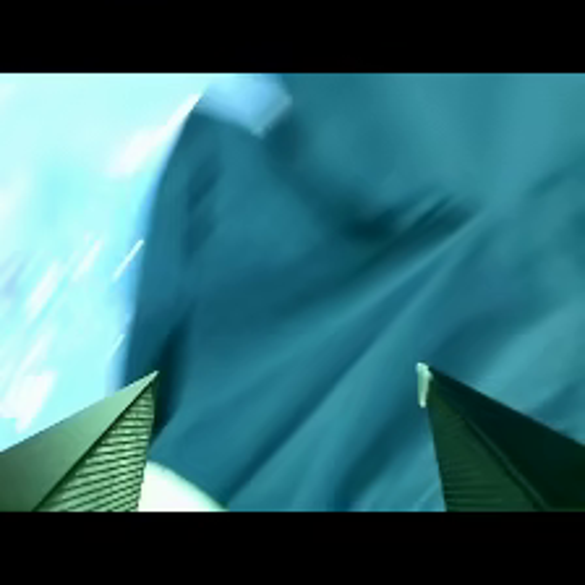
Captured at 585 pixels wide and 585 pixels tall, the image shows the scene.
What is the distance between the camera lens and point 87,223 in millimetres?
299

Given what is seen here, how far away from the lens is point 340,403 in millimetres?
386

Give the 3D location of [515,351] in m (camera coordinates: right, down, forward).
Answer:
(0.159, 0.032, 0.409)

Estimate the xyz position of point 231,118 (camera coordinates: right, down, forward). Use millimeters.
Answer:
(-21, -94, 320)

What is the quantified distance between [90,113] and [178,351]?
0.414ft

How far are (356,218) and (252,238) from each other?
0.214ft

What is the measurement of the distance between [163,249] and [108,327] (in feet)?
0.157

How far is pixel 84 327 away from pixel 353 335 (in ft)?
0.516

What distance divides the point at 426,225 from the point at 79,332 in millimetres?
211

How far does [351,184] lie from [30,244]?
0.572 ft

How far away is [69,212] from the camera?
295mm

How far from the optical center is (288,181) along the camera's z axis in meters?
0.340

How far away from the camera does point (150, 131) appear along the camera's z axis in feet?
0.997

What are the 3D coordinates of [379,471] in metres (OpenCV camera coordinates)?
(0.070, 0.111, 0.410)

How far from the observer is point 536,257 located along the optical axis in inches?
15.93

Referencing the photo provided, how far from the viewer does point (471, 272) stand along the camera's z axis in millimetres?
393

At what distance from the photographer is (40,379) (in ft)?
0.994

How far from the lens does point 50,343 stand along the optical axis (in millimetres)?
302
